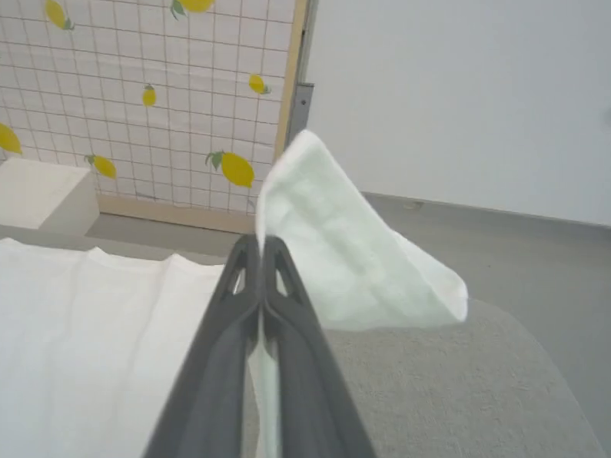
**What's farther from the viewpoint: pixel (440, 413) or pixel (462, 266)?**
Pixel (462, 266).

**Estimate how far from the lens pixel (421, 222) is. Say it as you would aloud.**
One thousand two hundred twenty-three millimetres.

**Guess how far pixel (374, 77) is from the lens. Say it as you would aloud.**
Nine hundred thirty-three millimetres.

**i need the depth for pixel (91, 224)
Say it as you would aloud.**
Nine hundred forty-three millimetres.

